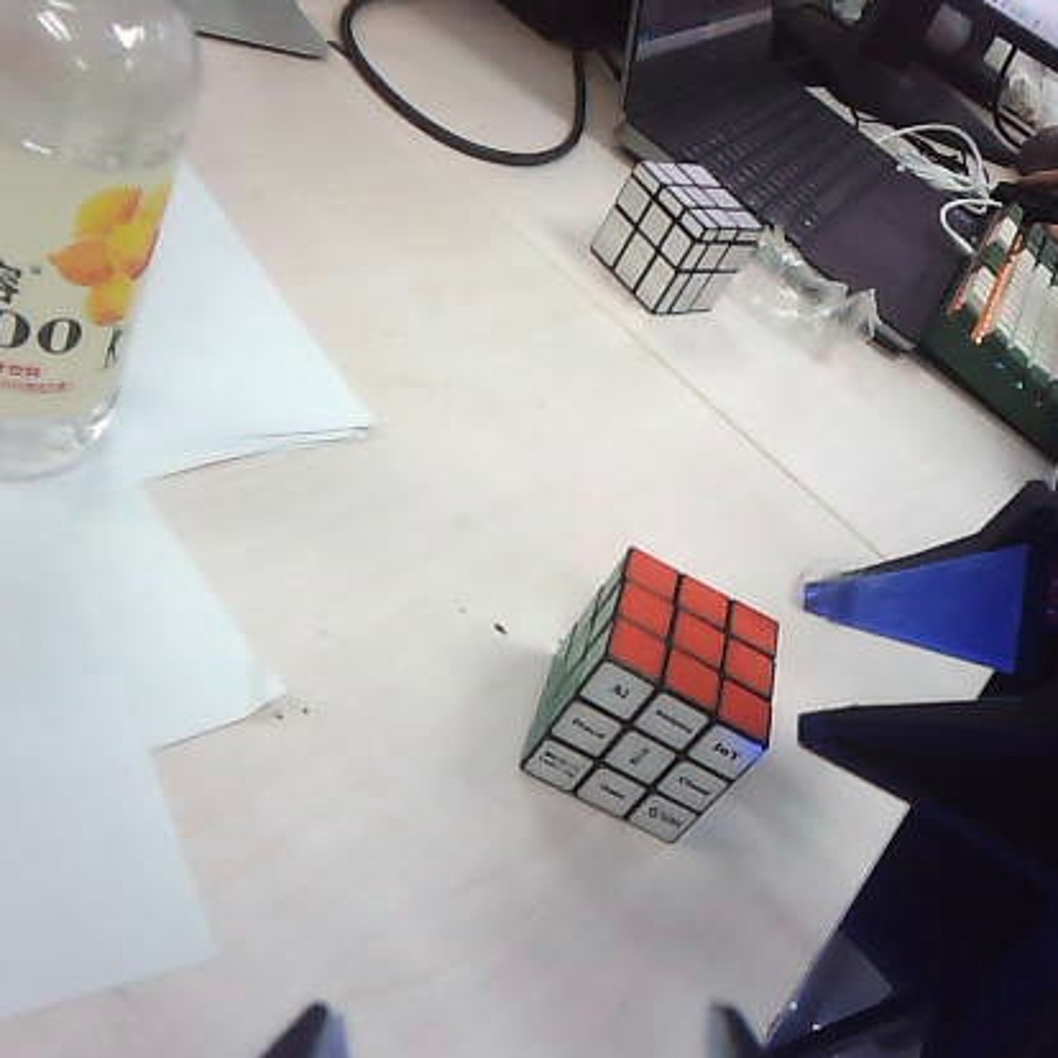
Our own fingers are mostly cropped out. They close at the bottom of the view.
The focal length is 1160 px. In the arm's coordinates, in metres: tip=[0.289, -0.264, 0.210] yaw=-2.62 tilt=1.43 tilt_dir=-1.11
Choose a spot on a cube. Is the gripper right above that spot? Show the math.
Cube: at (655, 704)
Spot straight below the gripper: below the image
Offset right in the image ~ 0.075 m
Offset up in the image ~ 0.186 m
Image right, in the arm's axes = (cos(yaw), sin(yaw)) = (cos(-2.62), sin(-2.62)) = (-0.867, -0.498)
Image up, in the arm's axes = (-sin(yaw), cos(yaw)) = (0.498, -0.867)
Move = offset right * image right + offset up * image up = 0.075 * (-0.867, -0.498) + 0.186 * (0.498, -0.867) = (0.028, -0.199) m
Goal = tip + move = (0.289, -0.264) + (0.028, -0.199) = (0.317, -0.463) m
Length of the move = sqrt(0.028**2 + (-0.199)**2) = 0.201 m
Lined up (within 0.02 m)? 0.201 >= 0.02, so no
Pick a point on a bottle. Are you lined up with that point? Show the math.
Bottle: at (54, 54)
Spot straight below the gripper: below the image
Offset right in the image ~ -0.119 m
Offset up in the image ~ 0.222 m
Image right, in the arm's axes = (cos(yaw), sin(yaw)) = (cos(-2.62), sin(-2.62)) = (-0.867, -0.498)
Image up, in the arm's axes = (-sin(yaw), cos(yaw)) = (0.498, -0.867)
Move = offset right * image right + offset up * image up = -0.119 * (-0.867, -0.498) + 0.222 * (0.498, -0.867) = (0.214, -0.133) m
Goal = tip + move = (0.289, -0.264) + (0.214, -0.133) = (0.503, -0.397) m
Length of the move = sqrt(0.214**2 + (-0.133)**2) = 0.252 m
Lined up (within 0.02 m)? 0.252 >= 0.02, so no
